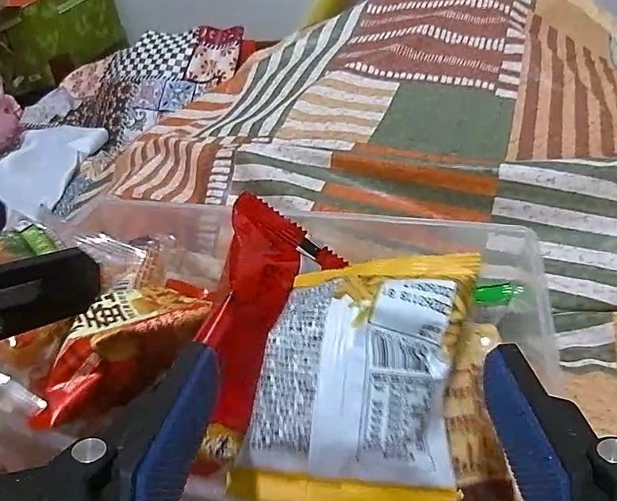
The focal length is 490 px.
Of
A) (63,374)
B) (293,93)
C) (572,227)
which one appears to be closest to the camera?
(63,374)

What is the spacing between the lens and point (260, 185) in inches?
14.11

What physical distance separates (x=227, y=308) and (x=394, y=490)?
0.270ft

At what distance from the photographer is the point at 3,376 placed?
0.17 metres

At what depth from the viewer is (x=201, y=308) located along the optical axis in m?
0.19

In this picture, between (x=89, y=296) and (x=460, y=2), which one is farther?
(x=460, y=2)

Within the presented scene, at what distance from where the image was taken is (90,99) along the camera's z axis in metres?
0.99

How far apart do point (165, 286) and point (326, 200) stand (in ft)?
0.50

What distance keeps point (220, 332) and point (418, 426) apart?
7.2cm

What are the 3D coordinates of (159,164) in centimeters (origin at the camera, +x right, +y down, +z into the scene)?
(-14.3, -8.1, 44.9)

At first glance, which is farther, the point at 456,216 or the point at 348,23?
the point at 348,23

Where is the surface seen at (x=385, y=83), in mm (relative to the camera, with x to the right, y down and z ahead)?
(72, -159, 444)

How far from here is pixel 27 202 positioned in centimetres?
67.3

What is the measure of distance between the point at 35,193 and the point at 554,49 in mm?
759

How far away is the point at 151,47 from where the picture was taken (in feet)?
3.16

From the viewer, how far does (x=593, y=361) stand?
0.24m

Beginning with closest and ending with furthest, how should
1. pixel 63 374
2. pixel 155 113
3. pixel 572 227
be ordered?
pixel 63 374 < pixel 572 227 < pixel 155 113

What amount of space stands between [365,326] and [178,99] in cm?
89.4

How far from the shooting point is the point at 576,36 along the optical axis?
1.611ft

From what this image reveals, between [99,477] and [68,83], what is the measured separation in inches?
48.33

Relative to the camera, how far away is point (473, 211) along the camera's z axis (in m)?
0.32

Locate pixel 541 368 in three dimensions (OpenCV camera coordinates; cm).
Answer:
(8.7, 4.6, 16.7)

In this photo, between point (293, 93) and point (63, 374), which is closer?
point (63, 374)
